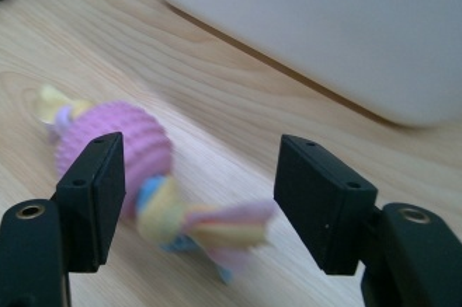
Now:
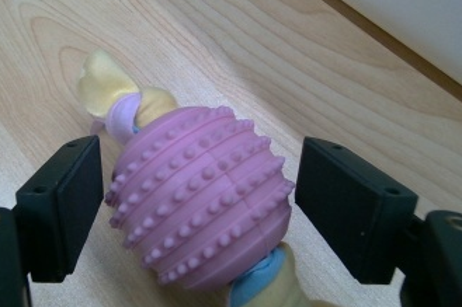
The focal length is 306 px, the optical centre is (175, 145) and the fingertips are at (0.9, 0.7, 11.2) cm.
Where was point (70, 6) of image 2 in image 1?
[28, 61]
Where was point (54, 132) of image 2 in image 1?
[22, 146]
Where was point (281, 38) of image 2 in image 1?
[181, 61]
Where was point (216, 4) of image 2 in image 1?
[134, 45]
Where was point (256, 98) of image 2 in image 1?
[164, 103]
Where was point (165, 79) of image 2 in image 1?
[100, 100]
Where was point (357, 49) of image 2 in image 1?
[233, 61]
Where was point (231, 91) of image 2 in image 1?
[147, 101]
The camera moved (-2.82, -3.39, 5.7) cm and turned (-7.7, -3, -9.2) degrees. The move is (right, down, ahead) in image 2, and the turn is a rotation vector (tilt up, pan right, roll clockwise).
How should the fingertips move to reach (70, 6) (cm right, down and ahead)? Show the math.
Same point in image 1: (28, 61)
Lens distortion: small
Without the rotation = (28, 61) rotated by (7.7, 3, 9.2) degrees = (59, -5)
Shift in x = 59 − 70 = -11 px
Pixels from centre = 59 − 175 = -116 px
Depth = (focal length × move right − pixels from centre × move ahead) ÷ shift = (306 × (-2.82) − (-116) × 5.7) ÷ (-11) = (-862.92 − (-661.2)) ÷ (-11) = -201.72 ÷ (-11) = 18.3 cm
Right of the camera = (x − centre x) × depth ÷ focal length = (70 − 175) × 18.3 ÷ 306 = -6.3 cm
Down from the camera = (y − centre y) × depth ÷ focal length = (6 − 145) × 18.3 ÷ 306 = -8.3 cm
From the fingertips = (right, down, depth) − fingertips = (-6.3, -8.3, 18.3) − (0.9, 0.7, 11.2) = (-7.2, -9.0, 7.1) cm
Would the fingertips close on that exact spot? no
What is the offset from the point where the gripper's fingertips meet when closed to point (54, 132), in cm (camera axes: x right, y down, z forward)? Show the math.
Same point in image 1: (22, 146)
Lens distortion: small
Without the rotation = (22, 146) rotated by (7.7, 3, 9.2) degrees = (45, 82)
Shift in y = 82 − 132 = -50 px
Pixels from centre = 82 − 145 = -63 px
Depth = (focal length × move down − pixels from centre × move ahead) ÷ shift = (306 × (-3.39) − (-63) × 5.7) ÷ (-50) = (-1037.34 − (-359.1)) ÷ (-50) = -678.24 ÷ (-50) = 13.6 cm
Right of the camera = (x − centre x) × depth ÷ focal length = (54 − 175) × 13.6 ÷ 306 = -5.4 cm
Down from the camera = (y − centre y) × depth ÷ focal length = (132 − 145) × 13.6 ÷ 306 = -0.6 cm
From the fingertips = (right, down, depth) − fingertips = (-5.4, -0.6, 13.6) − (0.9, 0.7, 11.2) = (-6.3, -1.3, 2.4) cm
Would the fingertips close on that exact spot? no
